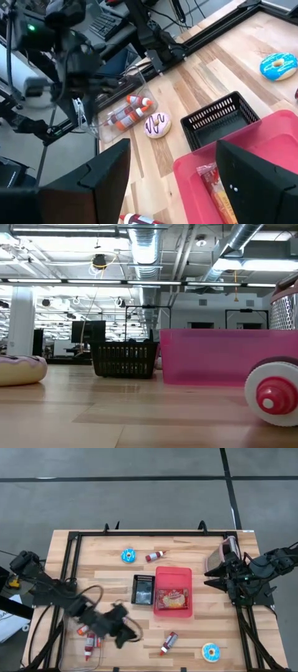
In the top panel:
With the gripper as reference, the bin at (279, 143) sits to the right.
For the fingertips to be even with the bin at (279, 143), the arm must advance 27 cm.
